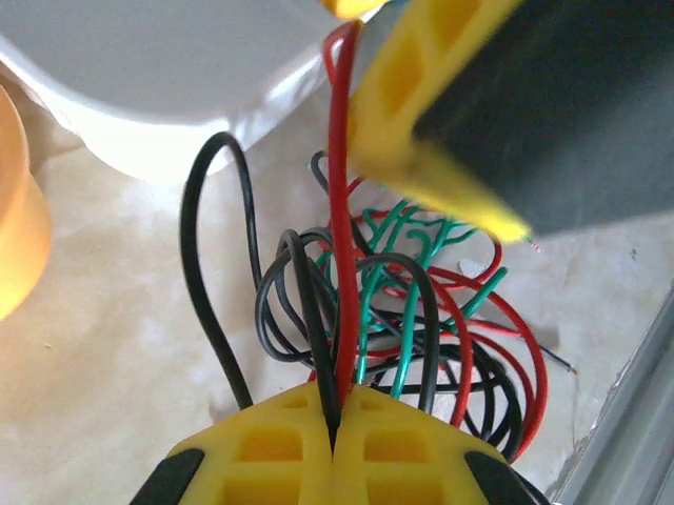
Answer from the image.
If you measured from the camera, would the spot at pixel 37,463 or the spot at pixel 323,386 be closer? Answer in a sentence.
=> For the spot at pixel 37,463 versus the spot at pixel 323,386, closer to the camera is the spot at pixel 323,386.
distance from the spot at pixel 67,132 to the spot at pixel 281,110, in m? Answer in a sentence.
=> The segment joining the spot at pixel 67,132 and the spot at pixel 281,110 has a length of 0.094 m.
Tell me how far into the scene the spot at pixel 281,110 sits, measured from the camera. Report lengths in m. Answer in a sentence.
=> Measured from the camera, the spot at pixel 281,110 is 0.181 m away.
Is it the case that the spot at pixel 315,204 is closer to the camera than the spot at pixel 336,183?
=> Nope
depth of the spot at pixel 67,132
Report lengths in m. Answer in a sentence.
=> The camera is separated from the spot at pixel 67,132 by 0.180 m.
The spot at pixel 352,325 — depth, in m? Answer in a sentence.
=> The spot at pixel 352,325 has a depth from the camera of 0.080 m.
